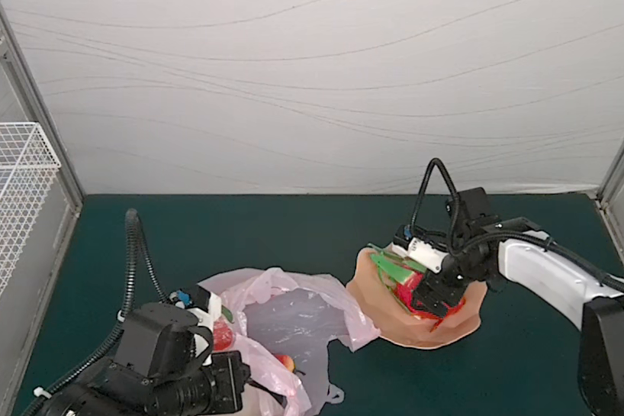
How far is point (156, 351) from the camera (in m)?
0.510
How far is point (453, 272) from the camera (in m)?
0.878
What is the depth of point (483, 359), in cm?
99.8
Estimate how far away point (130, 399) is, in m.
0.516
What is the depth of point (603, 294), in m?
0.574
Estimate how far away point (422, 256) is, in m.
0.914
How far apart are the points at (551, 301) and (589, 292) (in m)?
0.067
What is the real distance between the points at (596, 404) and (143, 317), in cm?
46.9
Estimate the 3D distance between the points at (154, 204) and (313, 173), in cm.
36.8
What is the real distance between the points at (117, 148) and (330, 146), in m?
0.450
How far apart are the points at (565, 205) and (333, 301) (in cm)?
68.1
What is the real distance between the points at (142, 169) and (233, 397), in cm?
76.7
